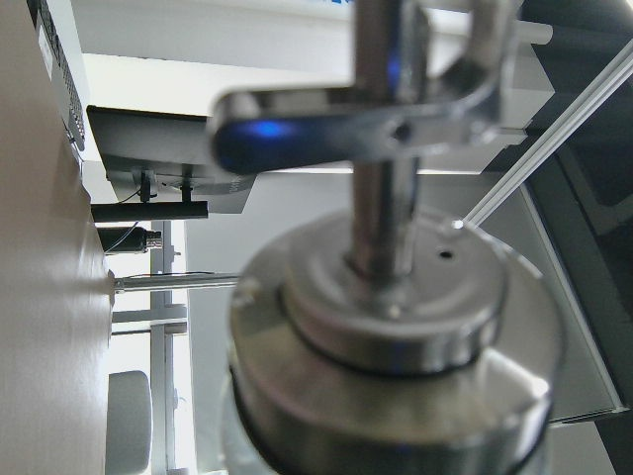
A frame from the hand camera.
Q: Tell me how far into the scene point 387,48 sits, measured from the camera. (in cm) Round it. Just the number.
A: 10
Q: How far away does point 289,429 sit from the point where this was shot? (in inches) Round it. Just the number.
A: 4
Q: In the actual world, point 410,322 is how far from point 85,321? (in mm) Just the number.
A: 867
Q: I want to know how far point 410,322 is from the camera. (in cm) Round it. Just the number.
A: 11
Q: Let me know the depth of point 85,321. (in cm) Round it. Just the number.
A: 84
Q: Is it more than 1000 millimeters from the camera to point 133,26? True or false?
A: true
